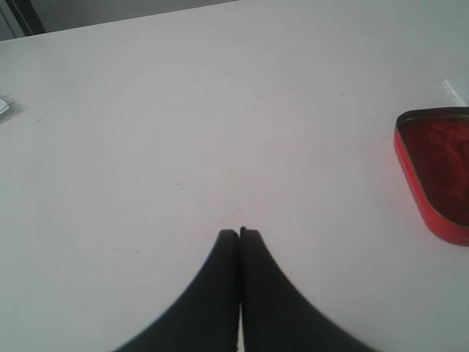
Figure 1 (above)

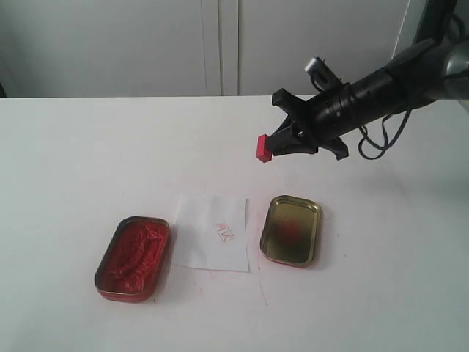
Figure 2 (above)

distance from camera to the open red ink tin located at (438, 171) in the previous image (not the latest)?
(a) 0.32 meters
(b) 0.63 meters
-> a
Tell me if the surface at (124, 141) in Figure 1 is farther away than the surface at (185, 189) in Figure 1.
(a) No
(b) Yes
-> b
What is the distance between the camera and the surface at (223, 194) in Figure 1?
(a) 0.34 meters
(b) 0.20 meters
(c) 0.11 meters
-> a
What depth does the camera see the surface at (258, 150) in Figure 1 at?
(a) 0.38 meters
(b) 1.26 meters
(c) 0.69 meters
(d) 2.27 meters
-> a
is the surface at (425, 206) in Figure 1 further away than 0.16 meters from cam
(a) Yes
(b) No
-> a
